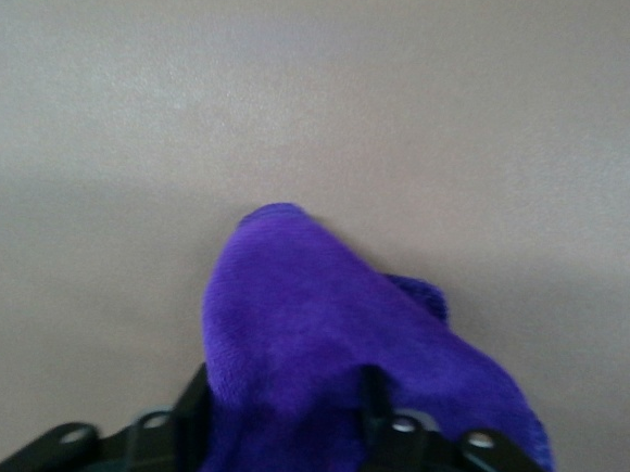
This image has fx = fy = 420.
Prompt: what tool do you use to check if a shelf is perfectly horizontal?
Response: a spirit level

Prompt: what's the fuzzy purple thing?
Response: It looks like a soft purple cloth.

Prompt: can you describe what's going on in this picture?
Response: A piece of soft, fuzzy fabric in a bluish purple sits between two black gripper fingers at the bottom of the view. Behind it is a plain, slightly shiny grey-beige surface with nothing else on it.

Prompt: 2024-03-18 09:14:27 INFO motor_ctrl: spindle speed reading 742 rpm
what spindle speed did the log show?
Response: The log showed a spindle speed of 742 rpm.

Prompt: How far away does pixel (254, 386) sit from the point where this was shot?
Response: 12.9 centimeters

